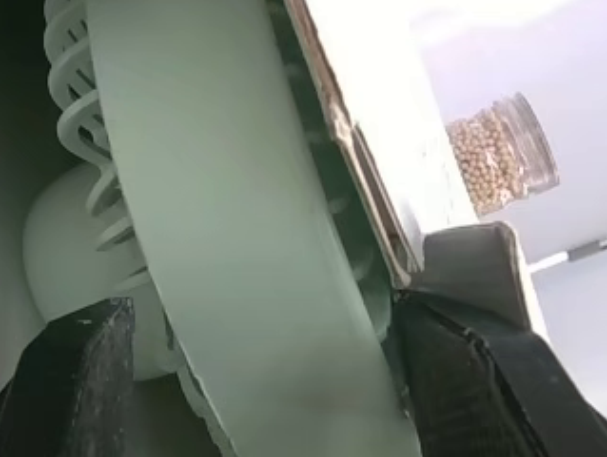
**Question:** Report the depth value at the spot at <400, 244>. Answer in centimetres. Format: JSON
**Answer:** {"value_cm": 9.2}

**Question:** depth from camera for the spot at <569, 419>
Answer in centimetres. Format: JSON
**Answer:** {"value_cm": 6.8}

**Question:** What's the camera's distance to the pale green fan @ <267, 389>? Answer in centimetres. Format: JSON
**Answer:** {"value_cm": 9.7}

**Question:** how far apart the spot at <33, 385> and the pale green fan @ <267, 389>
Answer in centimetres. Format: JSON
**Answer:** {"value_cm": 3.4}

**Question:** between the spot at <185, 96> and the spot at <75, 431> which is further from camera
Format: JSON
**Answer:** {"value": "spot at <185, 96>"}

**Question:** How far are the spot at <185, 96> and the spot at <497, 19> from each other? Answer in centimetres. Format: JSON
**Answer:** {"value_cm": 82.2}

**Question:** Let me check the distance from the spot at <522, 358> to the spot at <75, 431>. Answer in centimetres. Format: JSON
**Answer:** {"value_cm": 4.4}

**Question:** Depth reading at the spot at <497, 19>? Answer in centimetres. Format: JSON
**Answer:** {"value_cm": 85.4}

